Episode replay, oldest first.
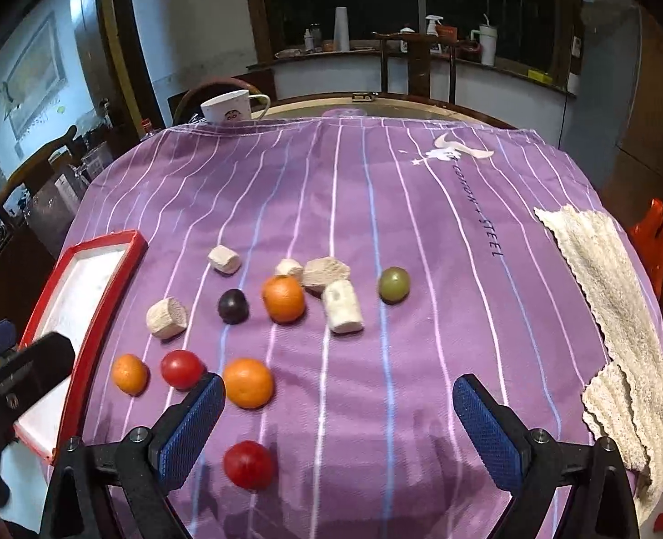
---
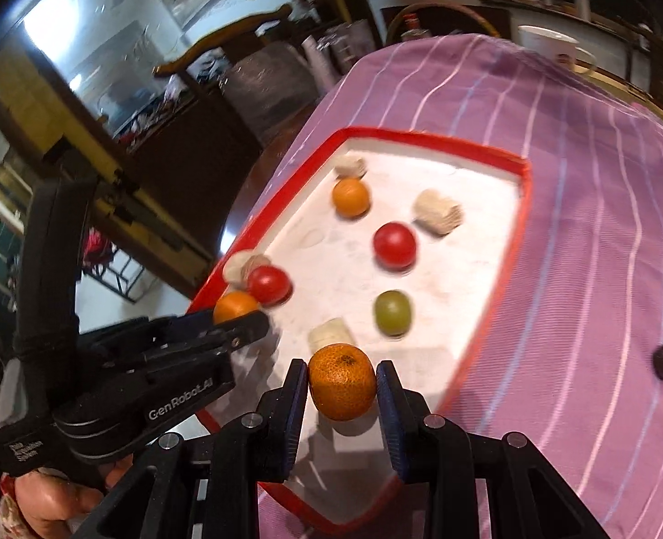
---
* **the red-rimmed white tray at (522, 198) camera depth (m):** 0.161
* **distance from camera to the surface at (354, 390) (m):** 0.107
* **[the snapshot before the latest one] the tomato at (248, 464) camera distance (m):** 0.127
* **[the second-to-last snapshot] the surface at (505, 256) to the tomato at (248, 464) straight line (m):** 0.283
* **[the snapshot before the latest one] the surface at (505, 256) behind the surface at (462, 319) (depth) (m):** 0.039
